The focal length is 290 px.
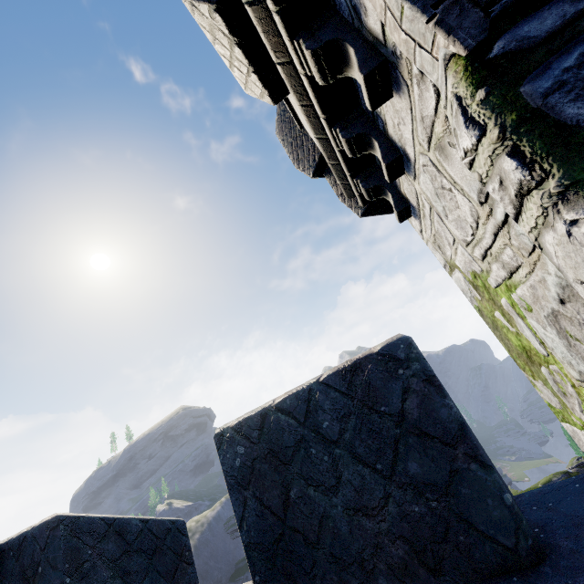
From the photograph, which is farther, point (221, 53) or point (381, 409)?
point (221, 53)

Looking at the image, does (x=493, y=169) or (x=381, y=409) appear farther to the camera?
(x=381, y=409)

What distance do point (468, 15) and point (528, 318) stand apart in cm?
207

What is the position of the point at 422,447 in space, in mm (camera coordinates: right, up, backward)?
(601, -714, -1340)

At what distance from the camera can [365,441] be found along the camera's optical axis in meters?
1.45

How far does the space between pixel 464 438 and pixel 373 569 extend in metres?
0.72

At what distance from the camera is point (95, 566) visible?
2.33 m

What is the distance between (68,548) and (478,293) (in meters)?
4.33

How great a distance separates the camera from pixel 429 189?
2680 mm

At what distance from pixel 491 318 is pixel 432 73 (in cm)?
275

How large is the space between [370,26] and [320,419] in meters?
2.46

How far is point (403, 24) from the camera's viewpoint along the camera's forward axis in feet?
4.59

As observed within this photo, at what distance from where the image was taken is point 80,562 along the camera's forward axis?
89.3 inches

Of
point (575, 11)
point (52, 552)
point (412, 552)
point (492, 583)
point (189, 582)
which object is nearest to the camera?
point (575, 11)

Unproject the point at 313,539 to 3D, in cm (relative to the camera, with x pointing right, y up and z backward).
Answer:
(11, -123, -145)

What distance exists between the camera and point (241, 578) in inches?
3105

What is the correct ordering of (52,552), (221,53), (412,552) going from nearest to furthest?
(412,552) < (52,552) < (221,53)

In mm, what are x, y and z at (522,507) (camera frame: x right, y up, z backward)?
(1183, -1108, -1499)

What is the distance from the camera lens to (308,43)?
2.28 m

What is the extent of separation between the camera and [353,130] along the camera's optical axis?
3.11 meters

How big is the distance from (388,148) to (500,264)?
60.1 inches

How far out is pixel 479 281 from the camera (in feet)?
9.50
